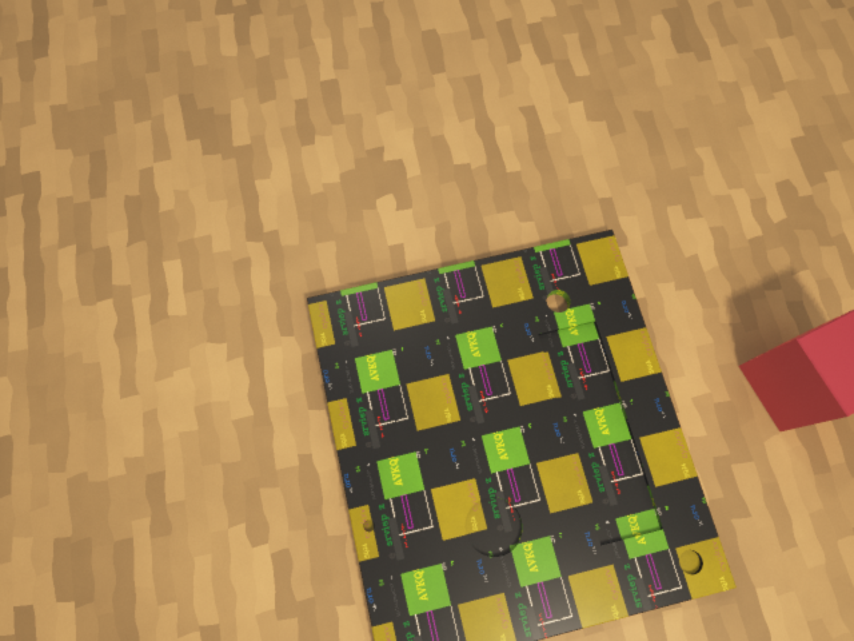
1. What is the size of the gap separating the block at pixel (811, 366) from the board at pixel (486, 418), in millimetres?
45mm
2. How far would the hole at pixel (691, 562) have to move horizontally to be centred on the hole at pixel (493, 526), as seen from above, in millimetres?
99mm
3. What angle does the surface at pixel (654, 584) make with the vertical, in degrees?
90 deg
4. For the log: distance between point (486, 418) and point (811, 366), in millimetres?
155mm
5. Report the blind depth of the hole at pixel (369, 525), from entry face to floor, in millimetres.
4mm
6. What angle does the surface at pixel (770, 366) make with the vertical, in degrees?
0 deg
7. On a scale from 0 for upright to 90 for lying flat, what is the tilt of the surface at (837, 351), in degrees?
90 deg
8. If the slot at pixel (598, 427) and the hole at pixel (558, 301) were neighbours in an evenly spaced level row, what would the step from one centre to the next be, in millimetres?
72mm
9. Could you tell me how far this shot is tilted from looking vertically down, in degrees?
16 deg
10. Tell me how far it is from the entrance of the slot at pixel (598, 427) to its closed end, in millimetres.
3mm
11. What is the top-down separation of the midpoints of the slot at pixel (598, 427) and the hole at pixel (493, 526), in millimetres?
75mm
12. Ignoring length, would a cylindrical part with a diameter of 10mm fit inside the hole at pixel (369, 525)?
no
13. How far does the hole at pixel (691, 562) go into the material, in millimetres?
4mm
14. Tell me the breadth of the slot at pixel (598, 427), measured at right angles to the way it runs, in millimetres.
33mm
